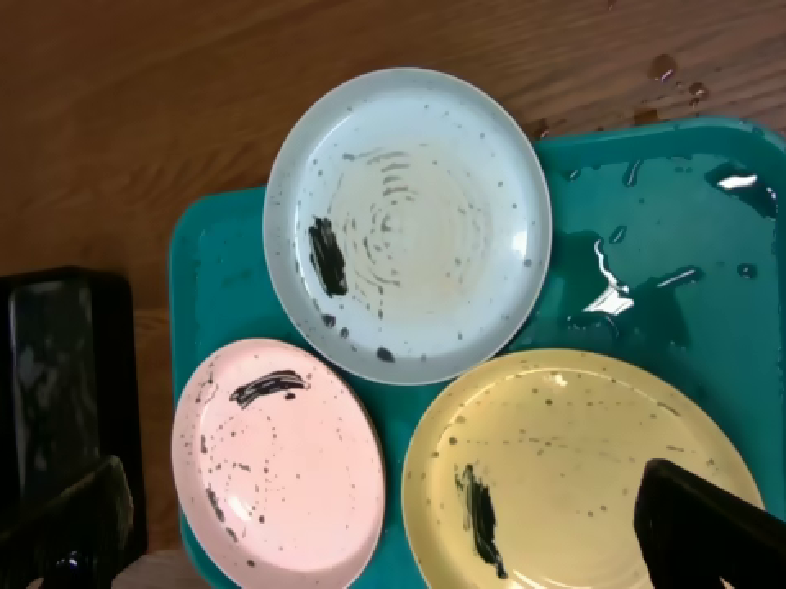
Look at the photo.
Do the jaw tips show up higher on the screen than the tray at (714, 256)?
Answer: No
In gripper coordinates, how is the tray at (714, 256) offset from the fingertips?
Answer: Right 16.8 cm / down 2.3 cm / forward 18.0 cm
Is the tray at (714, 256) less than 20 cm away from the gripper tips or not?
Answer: No
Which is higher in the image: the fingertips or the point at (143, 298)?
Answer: The point at (143, 298)
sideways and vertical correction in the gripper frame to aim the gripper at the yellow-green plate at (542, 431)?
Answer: Right 9.2 cm / down 12.7 cm
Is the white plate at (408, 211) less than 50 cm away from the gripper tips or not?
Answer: Yes
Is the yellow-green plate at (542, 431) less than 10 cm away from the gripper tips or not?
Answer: No
